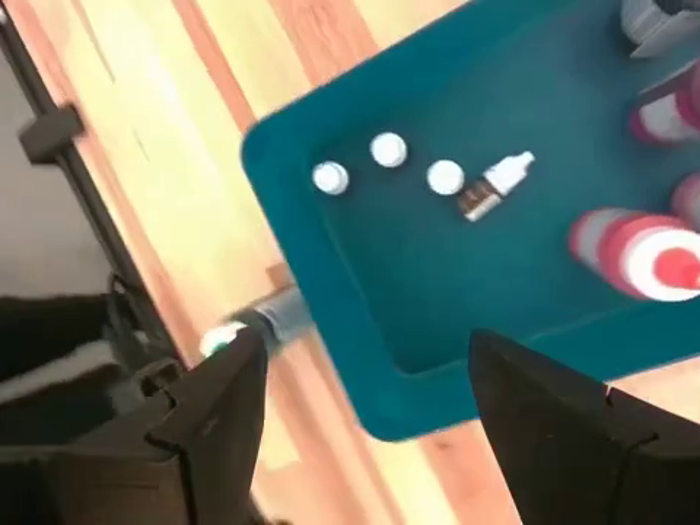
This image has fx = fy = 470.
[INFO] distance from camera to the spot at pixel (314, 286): 26 centimetres
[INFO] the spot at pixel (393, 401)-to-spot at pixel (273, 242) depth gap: 4 centimetres
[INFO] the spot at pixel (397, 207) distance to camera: 30 centimetres
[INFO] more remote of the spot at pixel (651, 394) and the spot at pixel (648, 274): the spot at pixel (651, 394)
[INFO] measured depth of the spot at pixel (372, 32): 29 centimetres
